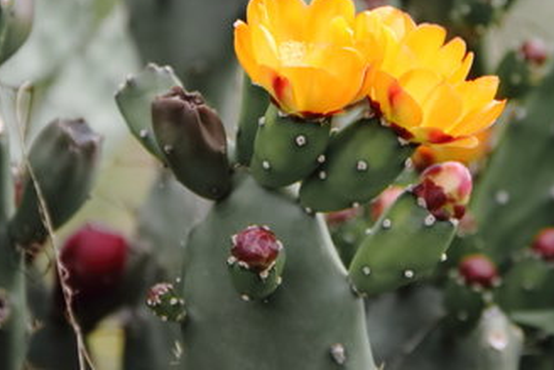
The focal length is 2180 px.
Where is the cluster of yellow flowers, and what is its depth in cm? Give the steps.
Location: (363, 68)
Edges: (235, 24), (502, 108)
Size in pixels = sqrt((502 - 235)^2 + (108 - 24)^2) = 280 px
Real size ≈ 10.4 cm
Depth = focal length * real size / size in pixels = 2180 * 10.4 / 280 = 81.0 cm
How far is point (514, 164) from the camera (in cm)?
111.4
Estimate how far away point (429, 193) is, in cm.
82.1
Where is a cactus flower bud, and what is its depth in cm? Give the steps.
Location: (193, 142)
Edges: (169, 92), (220, 198)
Size in pixels = sqrt((220 - 169)^2 + (198 - 92)^2) = 118 px
Real size ≈ 4.5 cm
Depth = focal length * real size / size in pixels = 2180 * 4.5 / 118 = 83.1 cm
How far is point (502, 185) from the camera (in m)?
1.113
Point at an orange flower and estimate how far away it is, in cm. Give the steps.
Location: (426, 81)
Edges: (362, 14), (477, 144)
Size in pixels = sqrt((477 - 362)^2 + (144 - 14)^2) = 174 px
Real size ≈ 6.4 cm
Depth = focal length * real size / size in pixels = 2180 * 6.4 / 174 = 80.2 cm
